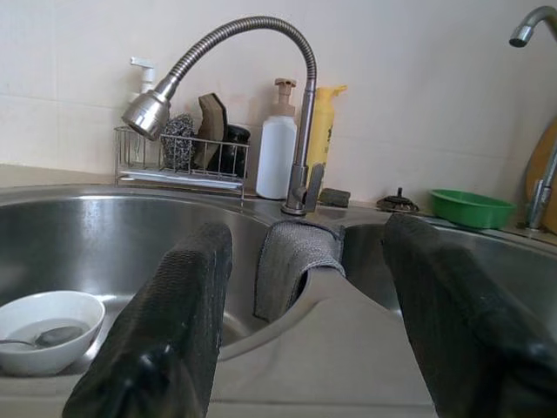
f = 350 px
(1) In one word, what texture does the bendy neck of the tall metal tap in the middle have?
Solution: Ribbed
(2) what is distance between the grey cloth located at (294, 261) and the spoon located at (47, 336)
Round it.
Solution: roughly 29 centimetres
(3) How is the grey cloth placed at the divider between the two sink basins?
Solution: Draped over the divider
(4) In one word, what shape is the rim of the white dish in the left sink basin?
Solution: Round
